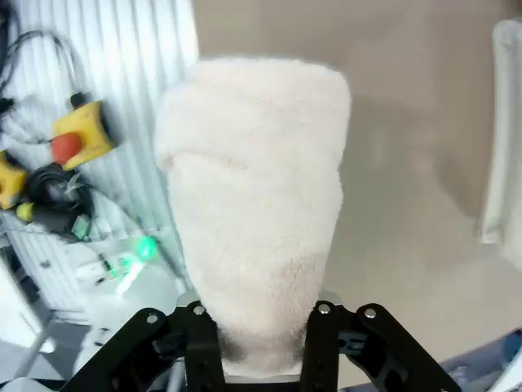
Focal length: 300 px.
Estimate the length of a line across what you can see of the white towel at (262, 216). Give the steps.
Actual size ≈ 5.9 cm
Endpoints: (172, 209), (335, 223)
Size in the image = √((335 - 172)² + (223 - 209)²) = 164 px
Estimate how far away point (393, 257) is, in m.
0.32
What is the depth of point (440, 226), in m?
0.30
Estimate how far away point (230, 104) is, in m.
0.09
